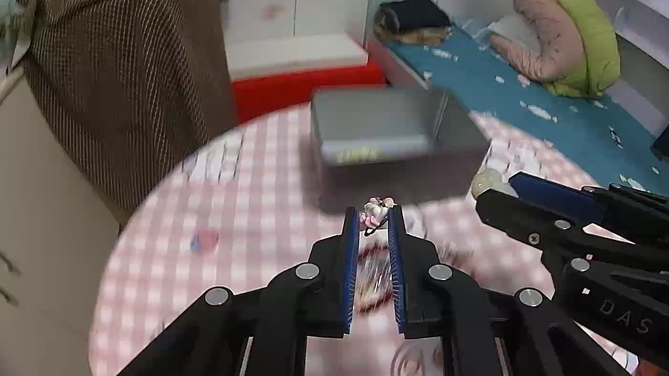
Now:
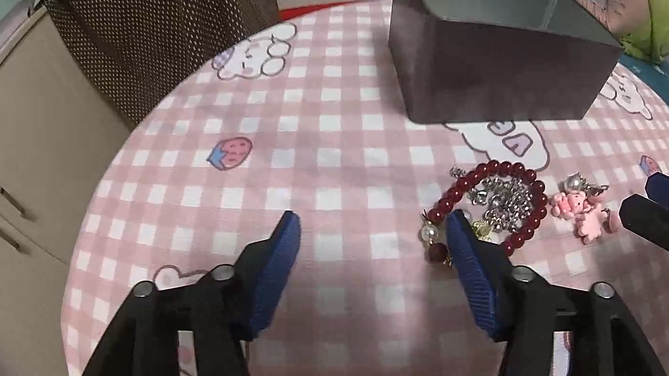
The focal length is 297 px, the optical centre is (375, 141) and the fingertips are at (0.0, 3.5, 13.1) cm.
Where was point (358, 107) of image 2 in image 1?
[287, 208]
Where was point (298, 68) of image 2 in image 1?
[245, 176]
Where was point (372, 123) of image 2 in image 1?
[296, 220]
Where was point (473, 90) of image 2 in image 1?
[367, 190]
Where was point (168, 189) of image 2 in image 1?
[165, 267]
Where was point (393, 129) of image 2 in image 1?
[310, 225]
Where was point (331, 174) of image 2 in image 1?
[270, 256]
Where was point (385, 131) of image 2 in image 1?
[304, 225]
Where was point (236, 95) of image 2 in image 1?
[203, 197]
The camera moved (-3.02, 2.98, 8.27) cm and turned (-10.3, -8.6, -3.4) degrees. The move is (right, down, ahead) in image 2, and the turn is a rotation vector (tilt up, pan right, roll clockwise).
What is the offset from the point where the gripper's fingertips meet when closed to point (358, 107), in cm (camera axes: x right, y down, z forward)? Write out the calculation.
Same point in image 1: (287, 208)
Lens distortion: too large to triangulate
Depth by eye ≈ 17.8 cm
Right of the camera = (x - centre x) * depth / focal length = (358 - 375) * 17.8 / 297 = -1.0 cm
Down from the camera = (y - centre y) * depth / focal length = (107 - 141) * 17.8 / 297 = -2.0 cm
From the fingertips = (right, down, depth) - fingertips = (-1.0, -2.0, 17.8) - (0.0, 3.5, 13.1) = (-1.0, -5.5, 4.7) cm
Between the fingers? no
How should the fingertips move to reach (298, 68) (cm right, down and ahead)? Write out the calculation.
Same point in image 1: (245, 176)
Lens distortion: too large to triangulate
Depth by eye ≈ 20.0 cm
Right of the camera ≈ -5.5 cm
Down from the camera ≈ -5.1 cm
From the fingertips = (right, down, depth) - fingertips = (-5.5, -5.1, 20.0) - (0.0, 3.5, 13.1) = (-5.5, -8.6, 6.9) cm
Between the fingers? no
